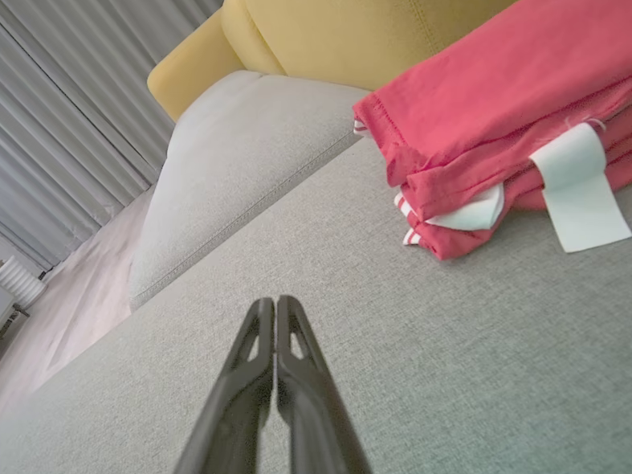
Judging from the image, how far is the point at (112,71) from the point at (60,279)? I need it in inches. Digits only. 70.2
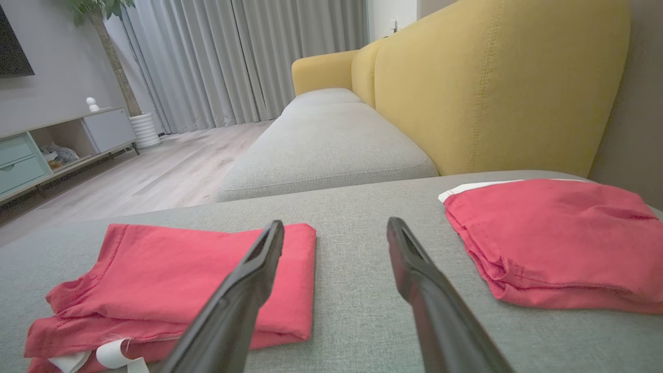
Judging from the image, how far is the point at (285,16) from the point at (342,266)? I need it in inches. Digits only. 147.5
